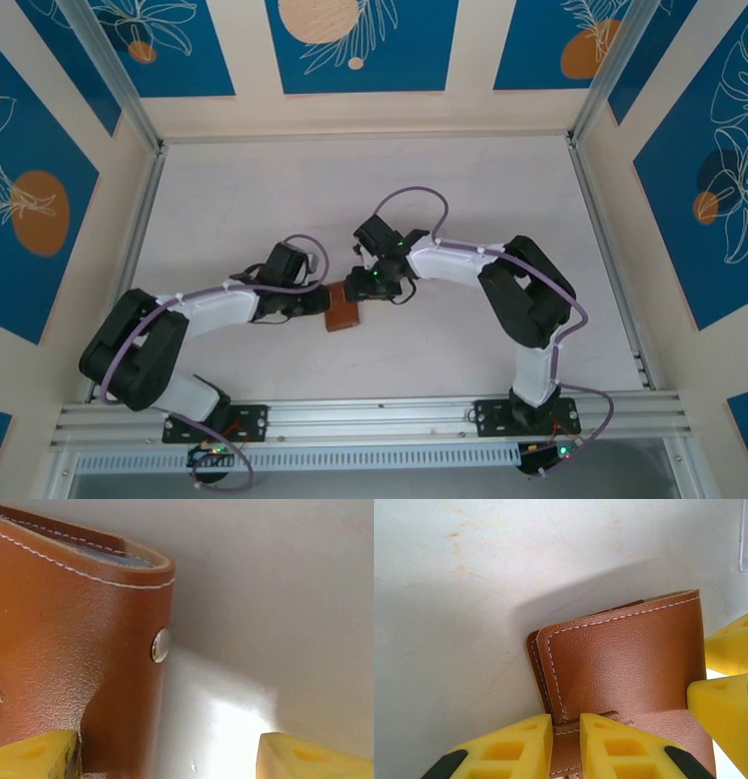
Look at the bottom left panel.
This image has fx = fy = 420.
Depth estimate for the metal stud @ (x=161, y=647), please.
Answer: 85 mm
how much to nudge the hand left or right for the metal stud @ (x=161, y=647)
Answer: 2 mm to the left
